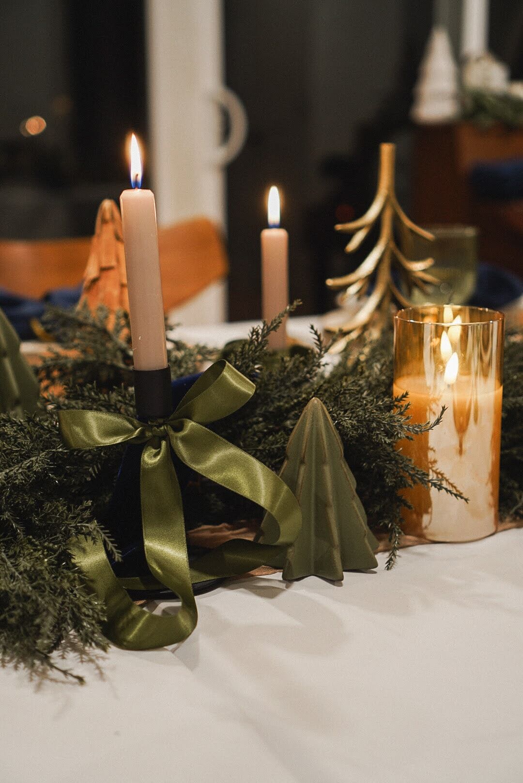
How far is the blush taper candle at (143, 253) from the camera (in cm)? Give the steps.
Edges: (131, 134), (151, 370)
True size: about 15.4 cm
Apparent size = sqrt((151 - 131)^2 + (370 - 134)^2) = 237 px
Focal length: about 730 px
Depth = focal length * true size / apparent size = 730 * 15.4 / 237 = 47.4 cm
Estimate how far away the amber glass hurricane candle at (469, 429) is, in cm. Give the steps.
Edges: (448, 304), (448, 542)
True size: about 18.4 cm
Apparent size = 542 - 304 = 238 px
Depth = focal length * true size / apparent size = 730 * 18.4 / 238 = 56.4 cm
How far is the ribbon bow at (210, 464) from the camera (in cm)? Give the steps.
Edges: (89, 411), (163, 647)
True size: about 17.0 cm
Apparent size = sqrt((163 - 89)^2 + (647 - 411)^2) = 247 px
Depth = focal length * true size / apparent size = 730 * 17.0 / 247 = 50.2 cm
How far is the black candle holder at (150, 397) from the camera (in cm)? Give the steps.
Edges: (153, 370), (153, 421)
True size: about 3.5 cm
Apparent size = 421 - 370 = 51 px
Depth = focal length * true size / apparent size = 730 * 3.5 / 51 = 50.1 cm
